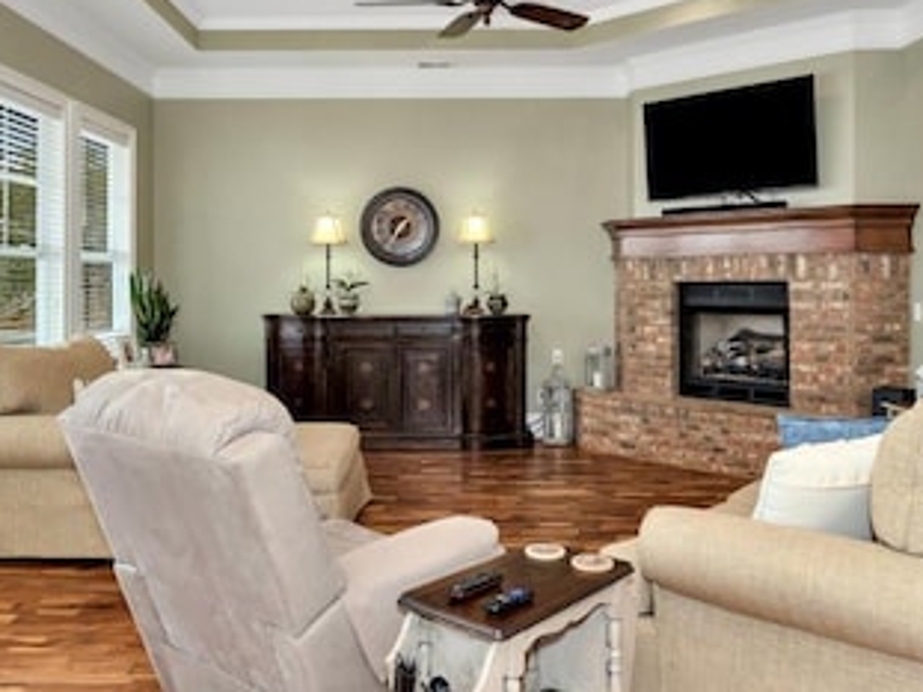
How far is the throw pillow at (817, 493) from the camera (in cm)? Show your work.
Edge pixels: (758, 486), (870, 486)
True span ≈ 28.2 cm
Span in pixels = 870 - 758 = 112 px
Focal length ≈ 880 px
Distance from the camera = focal length * true span / span in pixels = 880 * 28.2 / 112 = 221.6 cm
